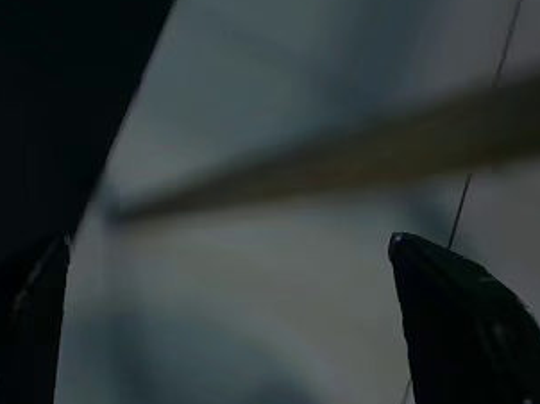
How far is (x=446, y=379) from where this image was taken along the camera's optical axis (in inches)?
3.67

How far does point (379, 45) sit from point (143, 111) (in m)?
0.31

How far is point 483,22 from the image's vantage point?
0.91m

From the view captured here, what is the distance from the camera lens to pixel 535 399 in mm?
79

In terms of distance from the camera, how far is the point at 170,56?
2.439ft

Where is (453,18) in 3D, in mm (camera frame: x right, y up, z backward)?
(222, 225, -893)

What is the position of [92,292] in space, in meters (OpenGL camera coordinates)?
(-0.166, -0.084, -0.646)

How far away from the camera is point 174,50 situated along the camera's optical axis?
74.6cm

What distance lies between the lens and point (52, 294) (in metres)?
0.10

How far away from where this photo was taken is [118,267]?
66.1cm

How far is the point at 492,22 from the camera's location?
3.025 ft

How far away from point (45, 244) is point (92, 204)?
1.896ft

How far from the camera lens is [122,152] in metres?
0.69

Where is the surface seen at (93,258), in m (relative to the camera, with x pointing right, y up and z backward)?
(-0.166, -0.053, -0.653)
